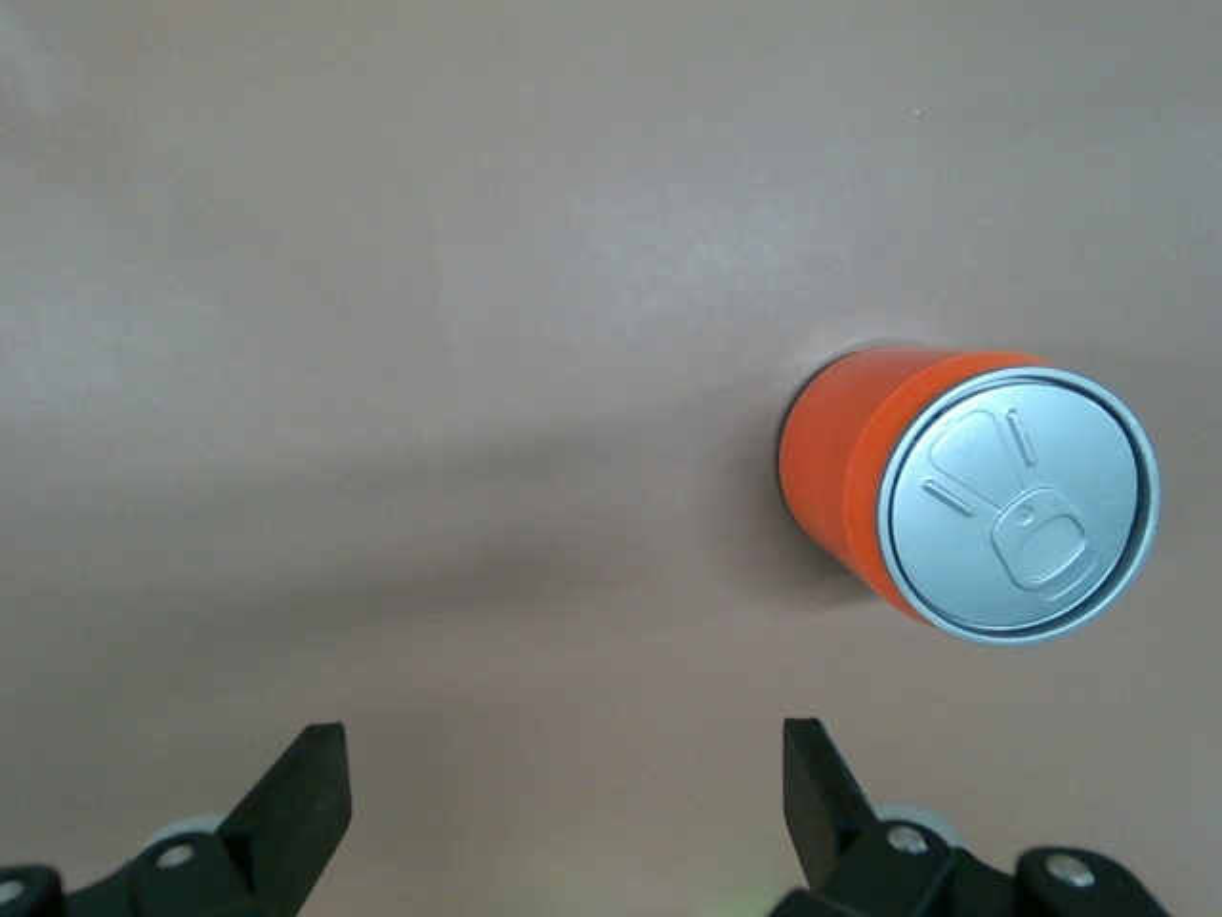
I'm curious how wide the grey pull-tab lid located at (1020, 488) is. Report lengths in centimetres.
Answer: 16.2 centimetres
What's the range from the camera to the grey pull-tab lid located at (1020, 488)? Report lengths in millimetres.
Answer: 421 millimetres
